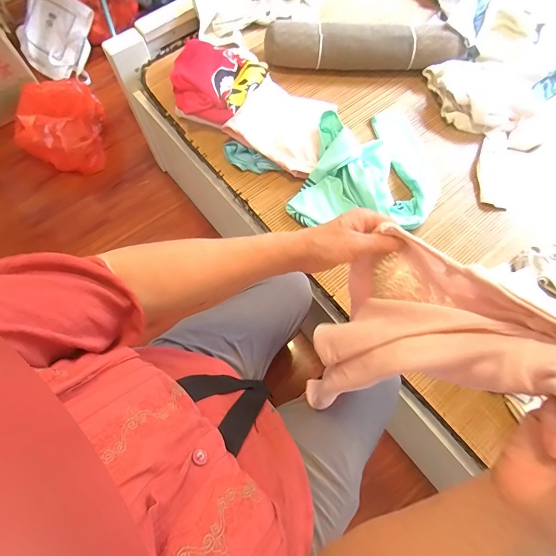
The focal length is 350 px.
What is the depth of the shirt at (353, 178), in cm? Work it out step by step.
Opposite edges: (288, 201), (437, 200)
Real size ≈ 34.4 cm
Size in the image = √((437 - 288)² + (201 - 200)²) = 149 px
Depth = focal length × real size / size in the image = 350 × 34.4 / 149 = 80.8 cm
